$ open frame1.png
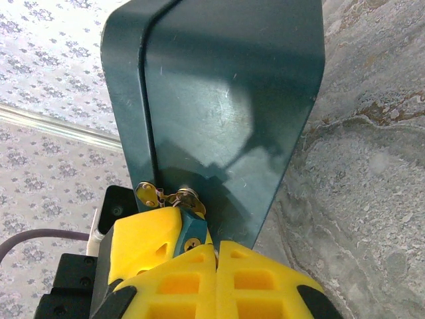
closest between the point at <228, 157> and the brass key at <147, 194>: the point at <228, 157>
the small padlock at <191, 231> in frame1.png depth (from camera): 116 mm
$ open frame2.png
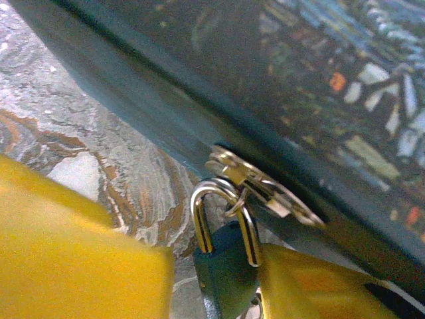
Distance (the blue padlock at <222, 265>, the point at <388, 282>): 45 mm
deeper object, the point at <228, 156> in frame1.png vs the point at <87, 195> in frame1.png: the point at <87, 195> in frame1.png
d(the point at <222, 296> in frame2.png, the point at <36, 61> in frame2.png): 118 mm
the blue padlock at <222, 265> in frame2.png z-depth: 83 mm
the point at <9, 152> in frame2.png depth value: 100 mm
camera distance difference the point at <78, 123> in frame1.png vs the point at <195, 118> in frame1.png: 682 mm
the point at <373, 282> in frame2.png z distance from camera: 63 mm
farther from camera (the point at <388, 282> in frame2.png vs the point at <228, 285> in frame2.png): the point at <228, 285> in frame2.png
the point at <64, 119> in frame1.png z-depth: 768 mm
